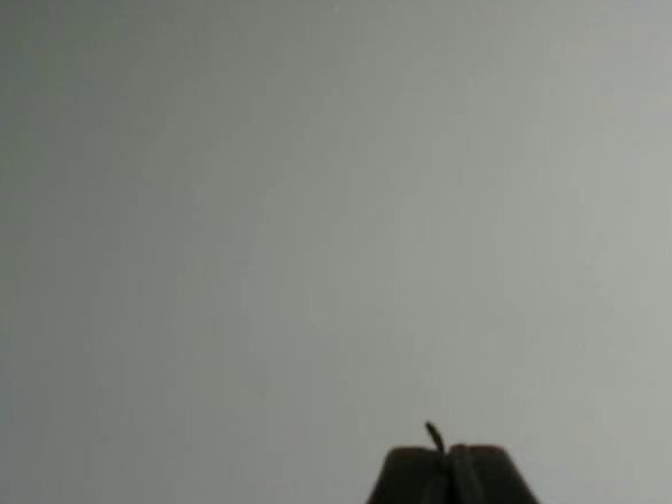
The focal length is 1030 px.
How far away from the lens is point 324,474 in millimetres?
476

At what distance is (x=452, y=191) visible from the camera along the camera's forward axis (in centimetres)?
47.5

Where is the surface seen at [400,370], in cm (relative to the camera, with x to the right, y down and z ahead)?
(3.0, 5.5, 47.5)

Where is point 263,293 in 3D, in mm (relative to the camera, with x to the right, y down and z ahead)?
(-34, 19, 490)

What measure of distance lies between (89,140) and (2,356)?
11.2 cm

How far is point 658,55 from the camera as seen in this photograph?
459 mm

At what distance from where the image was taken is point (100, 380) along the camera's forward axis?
1.655 feet

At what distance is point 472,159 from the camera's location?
0.474m

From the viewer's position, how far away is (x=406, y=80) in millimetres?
482

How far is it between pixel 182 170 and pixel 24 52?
0.328 feet

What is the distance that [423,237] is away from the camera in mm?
476

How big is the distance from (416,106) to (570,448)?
6.74 inches

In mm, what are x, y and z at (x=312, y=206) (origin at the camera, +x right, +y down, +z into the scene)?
(-11, -21, 488)

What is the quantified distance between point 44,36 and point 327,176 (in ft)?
0.518

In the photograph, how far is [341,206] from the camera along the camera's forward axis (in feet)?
1.592

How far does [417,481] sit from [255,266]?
39.2cm

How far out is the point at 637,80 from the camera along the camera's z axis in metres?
0.461

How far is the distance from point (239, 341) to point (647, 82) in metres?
0.222
